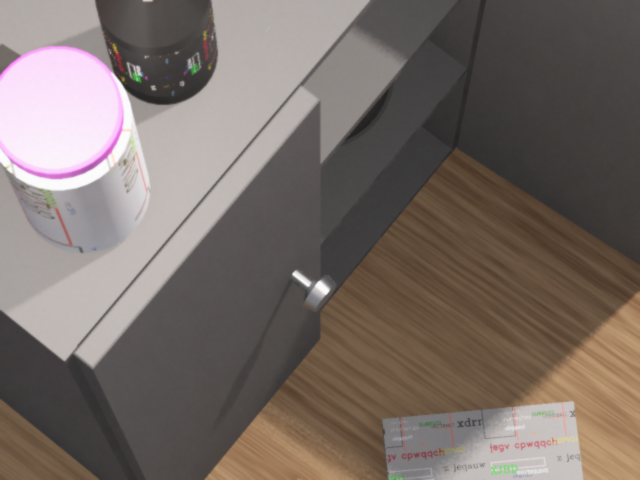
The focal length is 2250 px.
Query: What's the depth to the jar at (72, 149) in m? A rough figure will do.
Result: 1.1 m
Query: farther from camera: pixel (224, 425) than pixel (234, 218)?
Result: Yes
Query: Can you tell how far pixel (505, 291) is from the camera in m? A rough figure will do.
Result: 1.9 m
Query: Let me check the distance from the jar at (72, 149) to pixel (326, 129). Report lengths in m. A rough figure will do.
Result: 0.4 m
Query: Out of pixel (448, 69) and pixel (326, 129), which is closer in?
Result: Pixel (326, 129)
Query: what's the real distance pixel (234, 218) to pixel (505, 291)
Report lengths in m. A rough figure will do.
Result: 0.6 m
